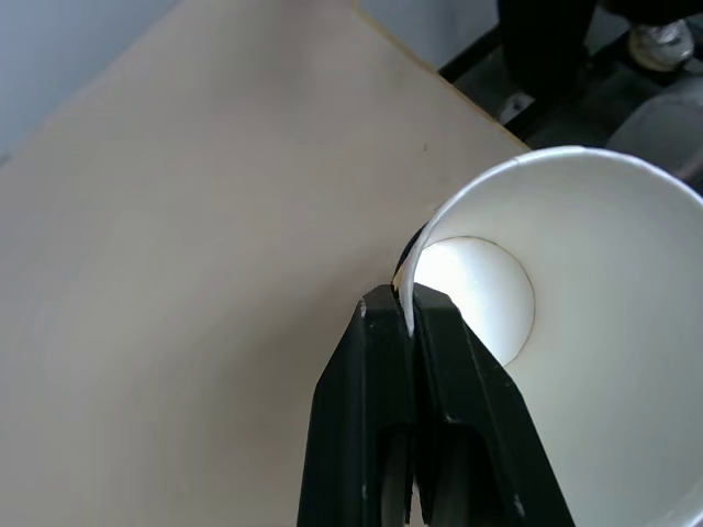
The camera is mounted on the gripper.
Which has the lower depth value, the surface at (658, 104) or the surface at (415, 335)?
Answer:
The surface at (415, 335)
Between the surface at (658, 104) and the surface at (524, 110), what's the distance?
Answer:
Approx. 66.2 cm
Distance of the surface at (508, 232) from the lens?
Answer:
Approx. 12.8 cm
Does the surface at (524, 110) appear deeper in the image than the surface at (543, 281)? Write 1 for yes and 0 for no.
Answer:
1
